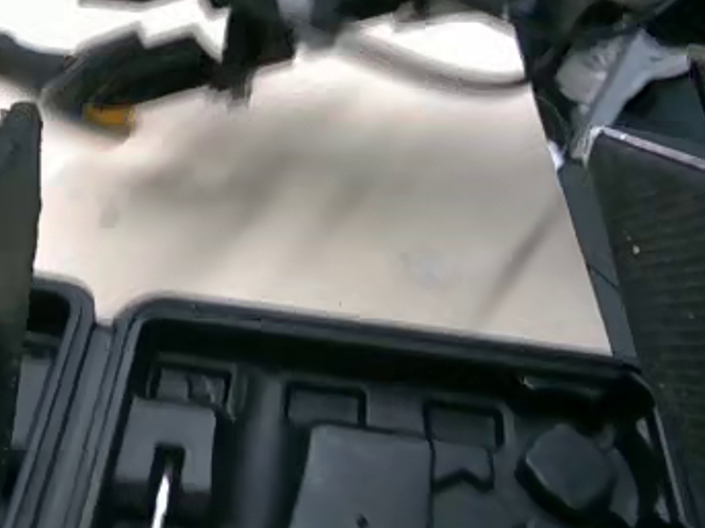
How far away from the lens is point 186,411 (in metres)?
0.261

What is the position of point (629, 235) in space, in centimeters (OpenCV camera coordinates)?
(3.2, -0.3, 9.7)

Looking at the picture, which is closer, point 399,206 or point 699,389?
point 699,389

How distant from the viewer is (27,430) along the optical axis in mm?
248

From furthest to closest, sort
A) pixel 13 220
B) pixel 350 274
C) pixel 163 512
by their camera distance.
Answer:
pixel 350 274
pixel 163 512
pixel 13 220

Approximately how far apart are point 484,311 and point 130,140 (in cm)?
18.7

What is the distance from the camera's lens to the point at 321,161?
1.311 feet

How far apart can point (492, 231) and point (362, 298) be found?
0.080 meters

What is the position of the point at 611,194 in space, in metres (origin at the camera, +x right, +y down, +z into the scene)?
(0.031, -0.009, 0.101)

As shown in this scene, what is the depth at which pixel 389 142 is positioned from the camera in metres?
0.419

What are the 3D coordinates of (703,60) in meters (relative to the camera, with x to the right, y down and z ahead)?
(0.153, -0.089, 0.365)

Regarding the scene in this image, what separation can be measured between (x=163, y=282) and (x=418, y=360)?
107 mm

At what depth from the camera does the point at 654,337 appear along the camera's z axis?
0.301 feet

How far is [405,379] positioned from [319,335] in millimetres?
36

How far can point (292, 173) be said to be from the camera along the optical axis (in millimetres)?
389

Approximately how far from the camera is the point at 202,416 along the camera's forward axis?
260 mm

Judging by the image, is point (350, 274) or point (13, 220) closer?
point (13, 220)

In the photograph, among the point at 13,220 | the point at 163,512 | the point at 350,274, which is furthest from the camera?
the point at 350,274

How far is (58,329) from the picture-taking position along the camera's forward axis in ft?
0.930

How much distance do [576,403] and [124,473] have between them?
160mm

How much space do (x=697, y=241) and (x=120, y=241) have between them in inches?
11.33

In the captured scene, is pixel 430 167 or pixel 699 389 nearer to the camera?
pixel 699 389

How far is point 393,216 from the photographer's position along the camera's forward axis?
0.379 meters
